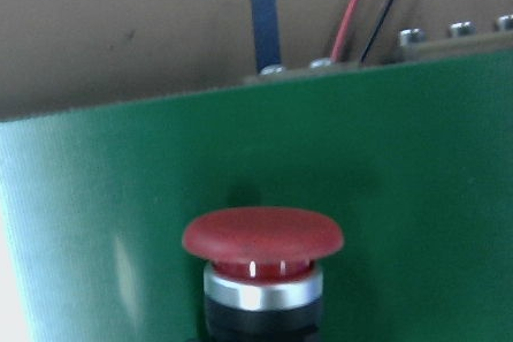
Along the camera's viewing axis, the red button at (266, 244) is 13.7cm out.
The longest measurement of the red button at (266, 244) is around 4.3cm.
